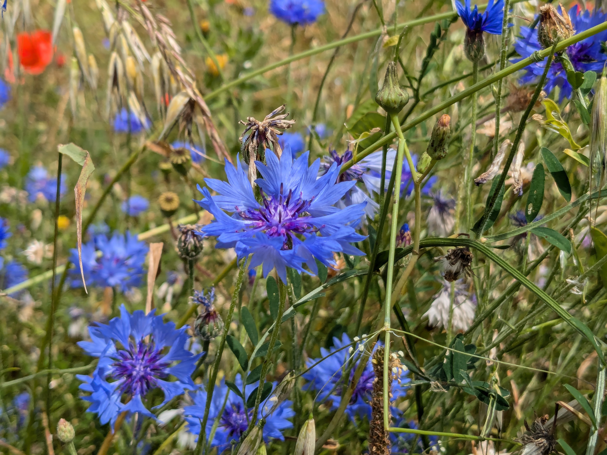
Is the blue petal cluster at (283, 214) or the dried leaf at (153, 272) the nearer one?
the blue petal cluster
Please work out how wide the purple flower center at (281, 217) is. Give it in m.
0.019 metres
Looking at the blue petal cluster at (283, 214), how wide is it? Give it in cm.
4.2 centimetres
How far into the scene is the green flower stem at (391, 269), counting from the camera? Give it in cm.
19.5 centimetres
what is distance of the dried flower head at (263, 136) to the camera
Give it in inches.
8.2 inches
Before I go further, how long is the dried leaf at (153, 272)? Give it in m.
0.026 metres
